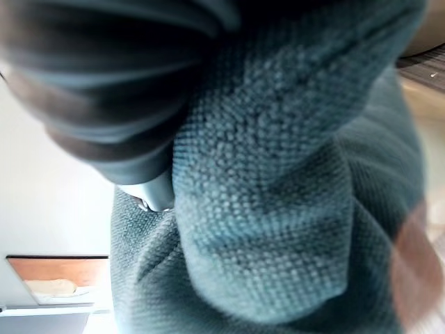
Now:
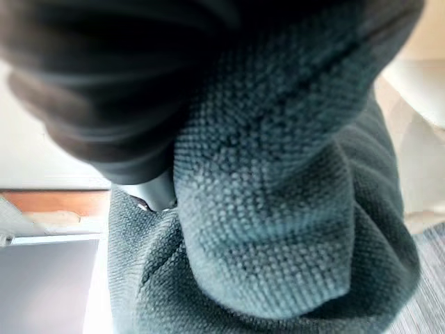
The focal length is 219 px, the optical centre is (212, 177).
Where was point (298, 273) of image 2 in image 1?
moved
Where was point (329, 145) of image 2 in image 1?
on the gripper
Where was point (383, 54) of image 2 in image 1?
on the gripper
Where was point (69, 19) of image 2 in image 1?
on the gripper
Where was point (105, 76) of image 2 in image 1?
on the gripper
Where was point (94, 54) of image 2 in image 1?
on the gripper
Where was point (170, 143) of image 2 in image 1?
on the gripper
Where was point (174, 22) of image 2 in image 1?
on the gripper
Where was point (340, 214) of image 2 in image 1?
on the gripper
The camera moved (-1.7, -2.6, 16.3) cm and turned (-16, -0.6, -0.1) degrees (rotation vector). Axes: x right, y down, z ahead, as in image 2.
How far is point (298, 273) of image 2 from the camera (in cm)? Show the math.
In image 1: it moved, so can't triangulate
Depth ≈ 6.8 cm
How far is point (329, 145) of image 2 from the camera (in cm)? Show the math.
In image 1: it moves with the camera, so can't triangulate
Depth ≈ 6.7 cm
